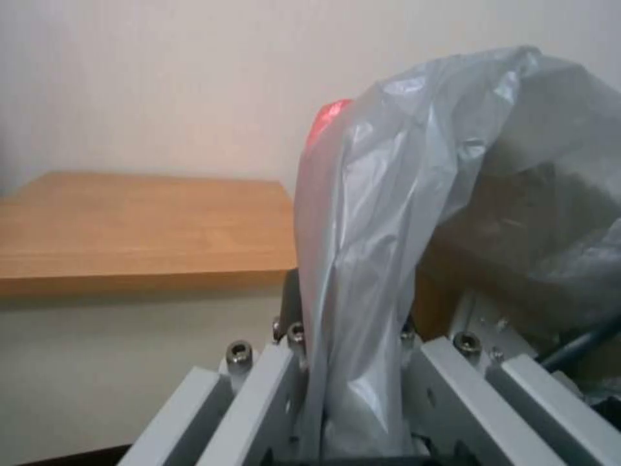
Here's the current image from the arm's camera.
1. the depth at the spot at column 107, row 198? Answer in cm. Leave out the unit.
46.2
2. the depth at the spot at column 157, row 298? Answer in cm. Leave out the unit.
32.7
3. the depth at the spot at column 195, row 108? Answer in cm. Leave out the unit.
59.1
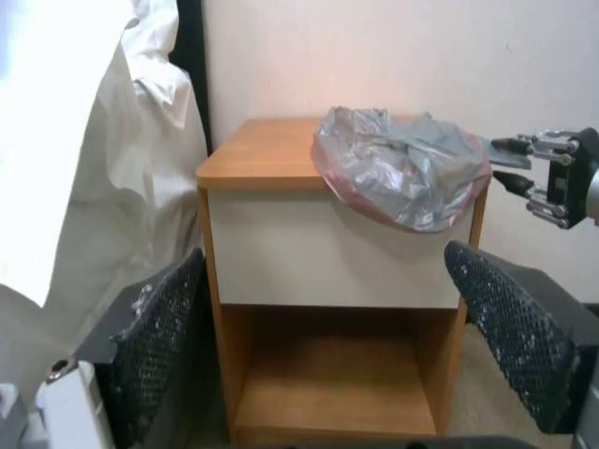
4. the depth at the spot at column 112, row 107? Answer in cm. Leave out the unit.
20.2
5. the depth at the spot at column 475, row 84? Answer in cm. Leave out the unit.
67.1
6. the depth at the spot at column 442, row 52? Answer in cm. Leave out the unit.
65.5
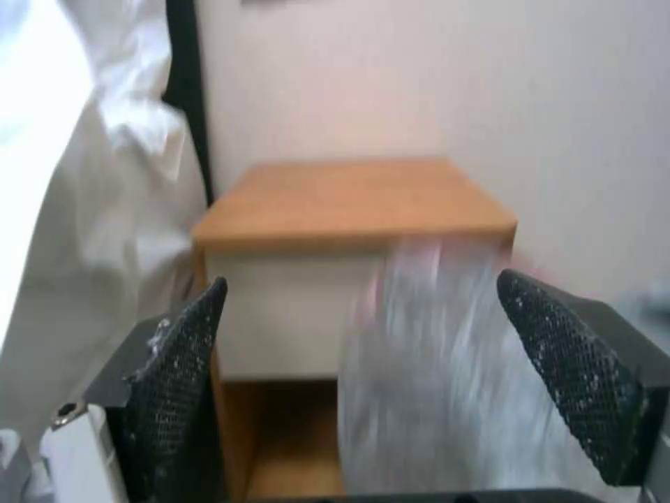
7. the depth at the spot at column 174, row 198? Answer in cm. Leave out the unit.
51.0
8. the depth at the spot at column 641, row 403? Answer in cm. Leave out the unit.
7.1
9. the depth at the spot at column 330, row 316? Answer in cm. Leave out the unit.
45.8
